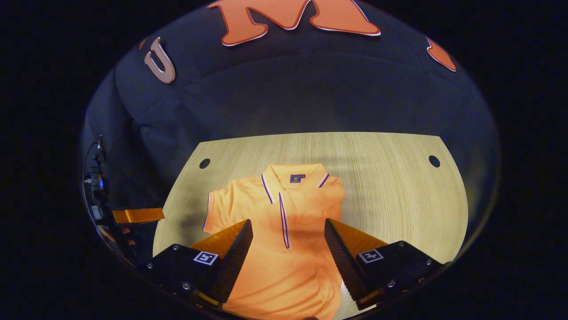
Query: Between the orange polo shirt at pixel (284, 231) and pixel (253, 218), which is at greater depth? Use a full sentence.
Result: When the orange polo shirt at pixel (284, 231) and pixel (253, 218) are compared by camera distance, the farther is pixel (253, 218).
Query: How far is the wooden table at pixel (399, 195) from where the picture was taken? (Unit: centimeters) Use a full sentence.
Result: The wooden table at pixel (399, 195) sits 26.1 cm from the camera.
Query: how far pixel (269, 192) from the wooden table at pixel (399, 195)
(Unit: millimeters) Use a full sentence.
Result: Measured point to point, pixel (269, 192) and the wooden table at pixel (399, 195) are 339 mm apart.
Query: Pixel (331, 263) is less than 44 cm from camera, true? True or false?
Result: true
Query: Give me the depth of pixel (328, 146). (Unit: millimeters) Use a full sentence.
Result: Pixel (328, 146) has a depth from the camera of 431 mm.
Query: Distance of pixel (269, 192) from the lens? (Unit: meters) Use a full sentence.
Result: Pixel (269, 192) is at a depth of 0.357 m.
